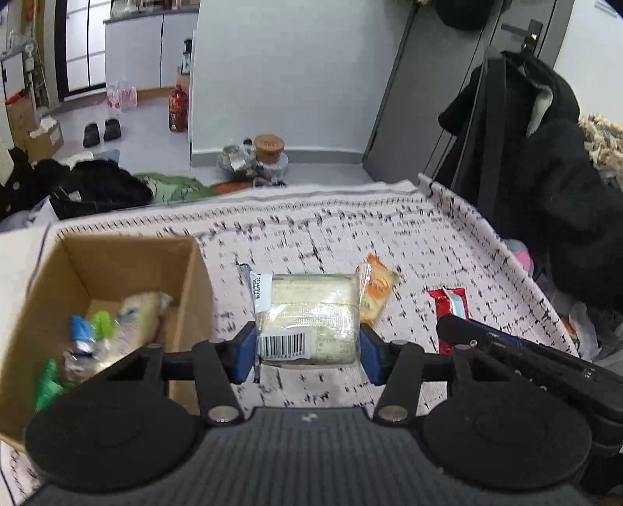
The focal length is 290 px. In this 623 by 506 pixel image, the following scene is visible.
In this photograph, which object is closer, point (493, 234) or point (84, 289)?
point (84, 289)

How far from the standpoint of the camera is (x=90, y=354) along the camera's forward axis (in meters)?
0.195

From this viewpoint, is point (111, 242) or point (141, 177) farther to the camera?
point (141, 177)

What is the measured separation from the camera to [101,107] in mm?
1664

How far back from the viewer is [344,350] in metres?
0.129

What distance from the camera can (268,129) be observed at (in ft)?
4.150

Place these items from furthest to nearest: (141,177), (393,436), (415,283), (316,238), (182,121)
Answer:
(182,121)
(141,177)
(316,238)
(415,283)
(393,436)

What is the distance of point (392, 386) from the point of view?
71mm

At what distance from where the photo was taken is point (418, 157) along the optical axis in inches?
45.00

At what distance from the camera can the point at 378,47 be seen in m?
1.048

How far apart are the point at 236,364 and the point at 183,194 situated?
3.799 ft

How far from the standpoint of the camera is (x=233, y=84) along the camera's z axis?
1053 mm

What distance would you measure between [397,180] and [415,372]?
1348 millimetres

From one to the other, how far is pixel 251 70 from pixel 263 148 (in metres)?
0.363

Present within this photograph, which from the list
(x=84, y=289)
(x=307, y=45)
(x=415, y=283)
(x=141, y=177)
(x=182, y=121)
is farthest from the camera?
(x=182, y=121)

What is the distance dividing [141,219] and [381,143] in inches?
51.44

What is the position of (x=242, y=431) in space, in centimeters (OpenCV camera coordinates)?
(-1.4, 3.7, 5.3)

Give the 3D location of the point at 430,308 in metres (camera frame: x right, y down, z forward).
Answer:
(0.151, 0.061, 0.333)

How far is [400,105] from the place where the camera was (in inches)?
46.49

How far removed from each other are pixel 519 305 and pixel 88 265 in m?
0.558

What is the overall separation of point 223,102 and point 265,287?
4.089 feet

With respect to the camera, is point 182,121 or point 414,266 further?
point 182,121

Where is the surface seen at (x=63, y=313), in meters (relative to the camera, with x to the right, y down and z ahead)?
(-0.240, 0.053, 0.203)
